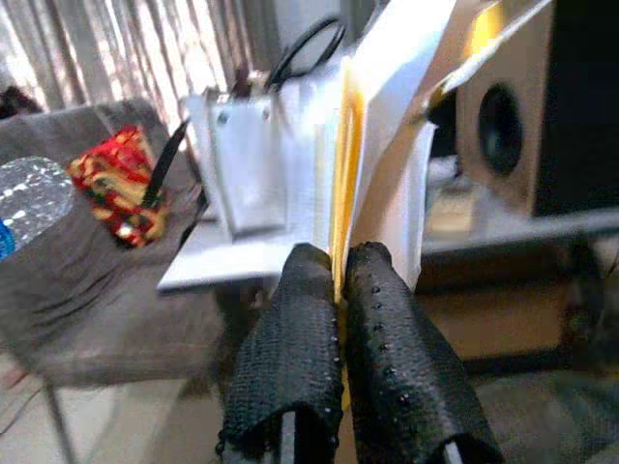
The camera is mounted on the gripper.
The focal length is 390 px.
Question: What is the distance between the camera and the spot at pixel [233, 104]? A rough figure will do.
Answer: 47 cm or so.

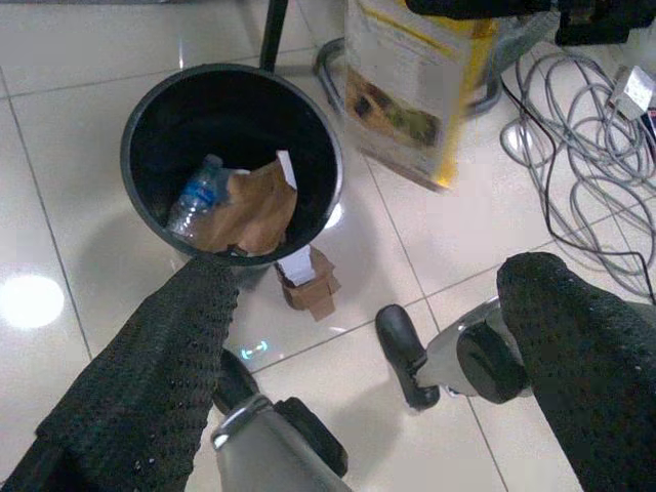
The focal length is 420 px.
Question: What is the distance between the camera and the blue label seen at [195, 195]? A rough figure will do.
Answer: 61 cm or so.

